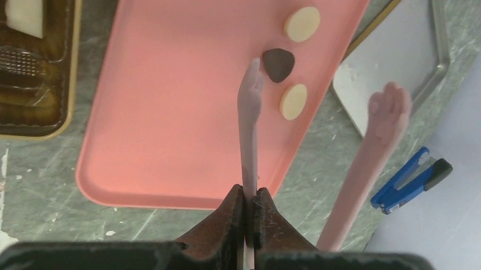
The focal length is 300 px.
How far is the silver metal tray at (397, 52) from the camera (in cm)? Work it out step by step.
True span ≈ 19.1 cm
Opposite edges: (349, 114), (443, 13)
Apparent span = sqrt((443 - 349)^2 + (114 - 13)^2) = 138 px
Depth = focal length * true span / apparent span = 300 * 19.1 / 138 = 41.5 cm
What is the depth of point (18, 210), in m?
0.24
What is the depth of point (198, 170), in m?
0.31
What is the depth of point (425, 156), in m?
0.56
